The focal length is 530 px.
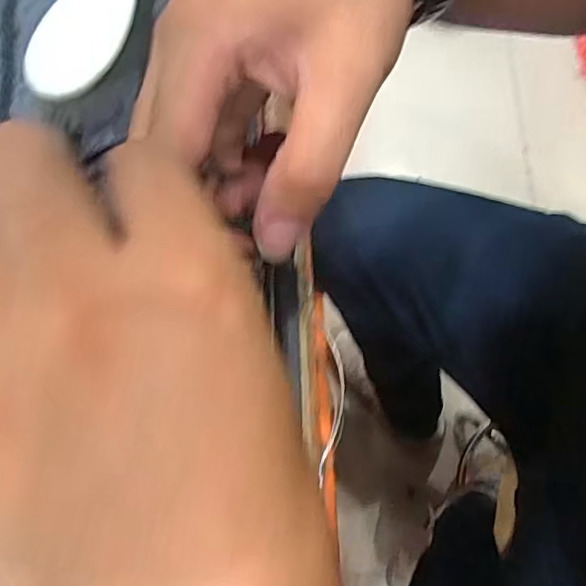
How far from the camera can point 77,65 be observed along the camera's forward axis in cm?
25.7

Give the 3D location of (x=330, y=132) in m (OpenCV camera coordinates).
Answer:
(0.012, -0.049, 0.170)

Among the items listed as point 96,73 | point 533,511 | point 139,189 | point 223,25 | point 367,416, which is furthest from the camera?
point 367,416

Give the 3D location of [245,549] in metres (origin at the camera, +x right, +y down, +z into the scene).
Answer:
(-0.009, 0.050, 0.098)

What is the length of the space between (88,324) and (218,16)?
11.3cm

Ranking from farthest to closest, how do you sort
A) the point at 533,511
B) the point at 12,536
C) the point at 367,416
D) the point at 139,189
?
1. the point at 367,416
2. the point at 533,511
3. the point at 139,189
4. the point at 12,536

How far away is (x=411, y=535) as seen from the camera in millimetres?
838

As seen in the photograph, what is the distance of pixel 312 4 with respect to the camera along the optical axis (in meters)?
0.167

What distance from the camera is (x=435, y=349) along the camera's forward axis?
0.528 m

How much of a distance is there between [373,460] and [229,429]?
0.877 metres

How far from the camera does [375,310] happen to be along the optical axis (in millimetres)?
566

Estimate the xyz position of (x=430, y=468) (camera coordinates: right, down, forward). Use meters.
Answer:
(0.251, 0.322, 0.916)

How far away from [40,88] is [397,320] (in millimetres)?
388

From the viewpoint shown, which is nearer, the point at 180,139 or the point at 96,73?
the point at 180,139

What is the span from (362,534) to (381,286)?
1.864ft

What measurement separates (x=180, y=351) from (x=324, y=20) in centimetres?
11.9

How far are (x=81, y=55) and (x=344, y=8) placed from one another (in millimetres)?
146

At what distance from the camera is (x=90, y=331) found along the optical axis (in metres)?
0.094

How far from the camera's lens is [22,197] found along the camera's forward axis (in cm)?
11.1

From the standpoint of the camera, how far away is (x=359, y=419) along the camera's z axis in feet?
3.025

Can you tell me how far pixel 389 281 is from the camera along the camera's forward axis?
0.541m

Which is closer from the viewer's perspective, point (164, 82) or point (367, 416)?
point (164, 82)

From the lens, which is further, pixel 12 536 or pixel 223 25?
pixel 223 25
